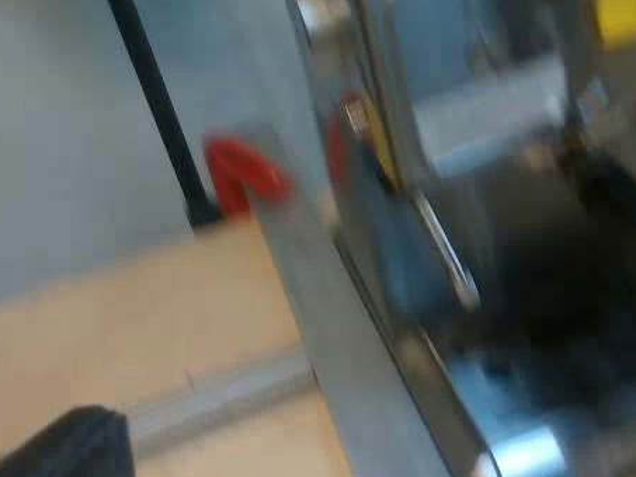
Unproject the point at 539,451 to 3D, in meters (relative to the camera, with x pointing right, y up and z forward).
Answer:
(0.123, -0.118, 0.462)

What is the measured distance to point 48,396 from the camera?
0.694m

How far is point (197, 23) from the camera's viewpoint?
120.4cm

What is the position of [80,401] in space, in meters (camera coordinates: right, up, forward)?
(-0.184, -0.128, 0.677)

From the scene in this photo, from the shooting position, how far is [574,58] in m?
0.370

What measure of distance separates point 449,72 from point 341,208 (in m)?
0.263

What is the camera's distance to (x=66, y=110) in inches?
48.90

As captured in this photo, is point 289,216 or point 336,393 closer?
point 336,393

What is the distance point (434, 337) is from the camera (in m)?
0.554

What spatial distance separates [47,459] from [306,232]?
2.008 feet

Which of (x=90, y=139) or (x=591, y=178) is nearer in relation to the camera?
(x=591, y=178)

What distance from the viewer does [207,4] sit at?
1.195 meters

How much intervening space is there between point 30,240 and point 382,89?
1.079 m

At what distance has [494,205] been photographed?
53.2 cm

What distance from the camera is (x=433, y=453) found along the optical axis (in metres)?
0.484

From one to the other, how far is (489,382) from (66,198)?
944 mm

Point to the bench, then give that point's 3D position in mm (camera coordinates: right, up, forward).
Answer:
(96, 330), at (-191, -80, 752)

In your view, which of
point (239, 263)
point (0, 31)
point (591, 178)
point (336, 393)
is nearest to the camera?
point (591, 178)

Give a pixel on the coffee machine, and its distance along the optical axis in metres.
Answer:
[437,392], 0.517 metres
